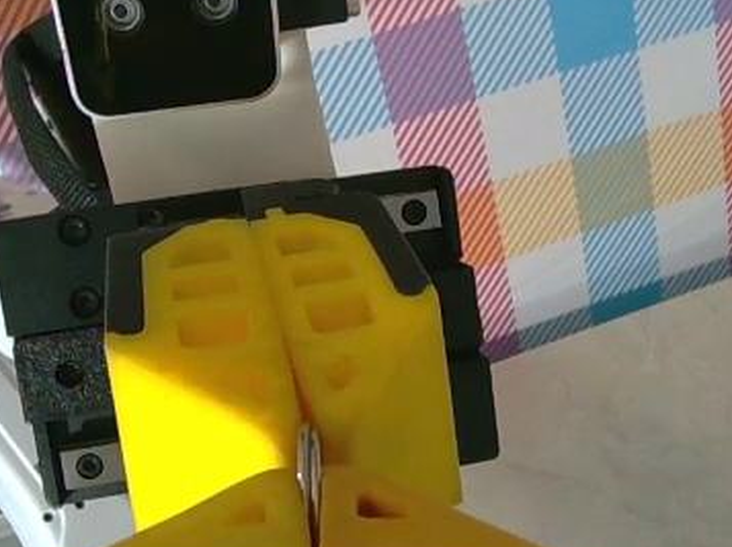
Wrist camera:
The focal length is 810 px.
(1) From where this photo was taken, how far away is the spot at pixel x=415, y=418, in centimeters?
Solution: 10.8
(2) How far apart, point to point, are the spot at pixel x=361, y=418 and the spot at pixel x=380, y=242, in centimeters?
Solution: 4.6
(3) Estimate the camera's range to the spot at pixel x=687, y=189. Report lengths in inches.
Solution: 35.0
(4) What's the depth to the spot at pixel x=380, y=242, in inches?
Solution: 5.4
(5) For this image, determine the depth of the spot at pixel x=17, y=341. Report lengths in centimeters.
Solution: 16.1
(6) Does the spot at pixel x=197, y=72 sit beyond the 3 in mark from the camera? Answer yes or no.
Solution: Yes.
